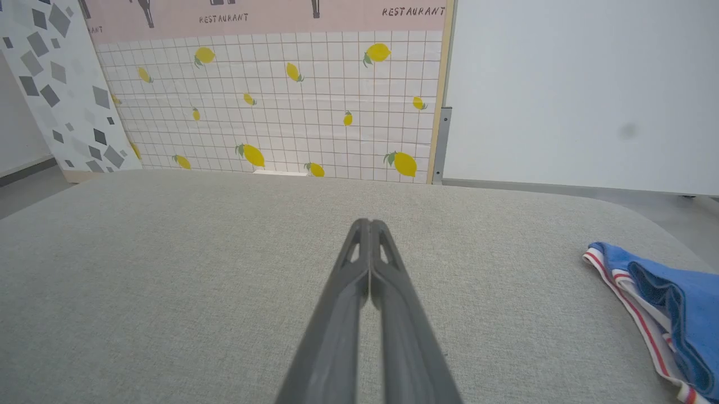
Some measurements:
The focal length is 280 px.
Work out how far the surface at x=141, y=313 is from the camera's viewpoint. 0.256 meters.
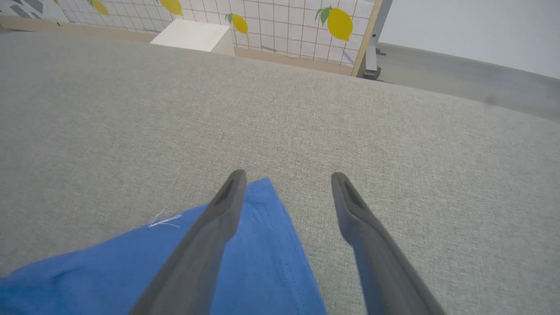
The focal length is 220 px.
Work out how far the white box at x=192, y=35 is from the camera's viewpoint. 0.729 meters.
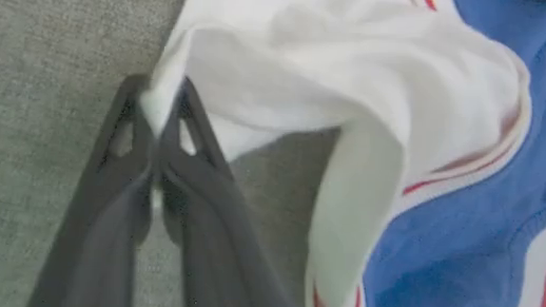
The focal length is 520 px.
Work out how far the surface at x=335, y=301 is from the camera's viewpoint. 0.144 meters.
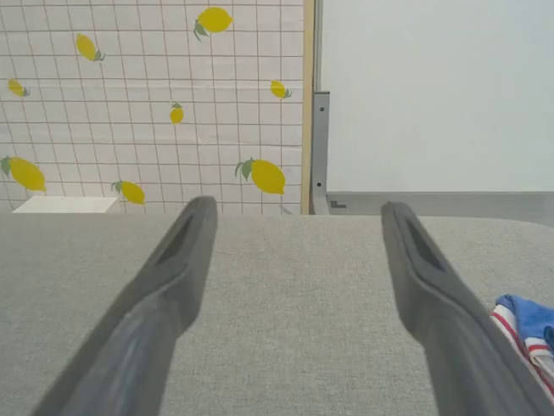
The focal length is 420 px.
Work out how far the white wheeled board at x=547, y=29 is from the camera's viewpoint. 0.955 meters.
